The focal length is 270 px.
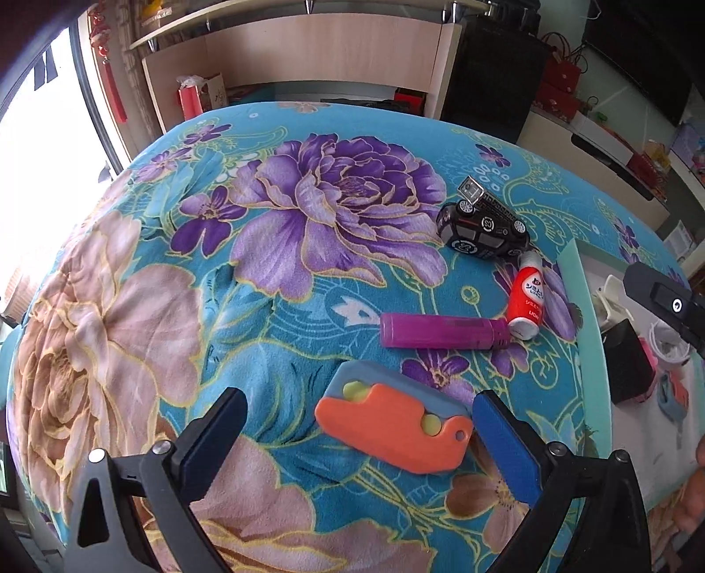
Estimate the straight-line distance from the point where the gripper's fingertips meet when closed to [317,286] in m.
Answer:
0.063

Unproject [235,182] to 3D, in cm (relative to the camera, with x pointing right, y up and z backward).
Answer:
(-10.9, 11.4, -20.4)

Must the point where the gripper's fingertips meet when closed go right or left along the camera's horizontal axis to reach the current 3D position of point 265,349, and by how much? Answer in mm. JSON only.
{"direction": "left", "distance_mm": 50}

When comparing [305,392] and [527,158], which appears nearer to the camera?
[305,392]

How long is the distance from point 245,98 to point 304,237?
4.595 feet

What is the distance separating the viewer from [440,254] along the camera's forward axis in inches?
7.13

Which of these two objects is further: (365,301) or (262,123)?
(262,123)

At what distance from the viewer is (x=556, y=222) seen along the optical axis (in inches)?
8.56

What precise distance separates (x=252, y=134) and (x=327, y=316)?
0.261 m

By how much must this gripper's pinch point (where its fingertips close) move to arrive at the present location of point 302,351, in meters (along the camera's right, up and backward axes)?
(-0.029, 0.013, -0.011)

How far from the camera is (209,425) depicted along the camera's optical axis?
7.8 cm

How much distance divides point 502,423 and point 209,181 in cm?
27.9

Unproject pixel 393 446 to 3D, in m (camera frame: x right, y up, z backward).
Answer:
(0.015, -0.058, -0.104)

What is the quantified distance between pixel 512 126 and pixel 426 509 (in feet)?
4.436

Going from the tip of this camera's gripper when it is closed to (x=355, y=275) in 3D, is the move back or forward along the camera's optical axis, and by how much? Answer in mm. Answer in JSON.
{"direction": "forward", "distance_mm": 37}

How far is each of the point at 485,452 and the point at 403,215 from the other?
0.565ft

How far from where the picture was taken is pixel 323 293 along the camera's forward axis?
159 mm

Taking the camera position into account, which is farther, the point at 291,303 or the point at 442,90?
the point at 442,90

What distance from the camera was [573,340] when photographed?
0.516ft

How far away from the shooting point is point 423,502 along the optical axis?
0.106 meters

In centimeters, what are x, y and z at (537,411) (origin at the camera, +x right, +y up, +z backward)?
(11.0, -6.2, -13.1)

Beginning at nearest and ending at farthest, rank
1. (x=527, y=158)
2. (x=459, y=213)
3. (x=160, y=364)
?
(x=160, y=364), (x=459, y=213), (x=527, y=158)

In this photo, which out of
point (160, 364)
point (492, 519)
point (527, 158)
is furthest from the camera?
point (527, 158)

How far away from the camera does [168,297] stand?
14.8 centimetres

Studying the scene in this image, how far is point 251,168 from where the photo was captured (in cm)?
21.6

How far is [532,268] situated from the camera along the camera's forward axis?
0.166 m

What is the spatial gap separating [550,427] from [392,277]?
142 mm
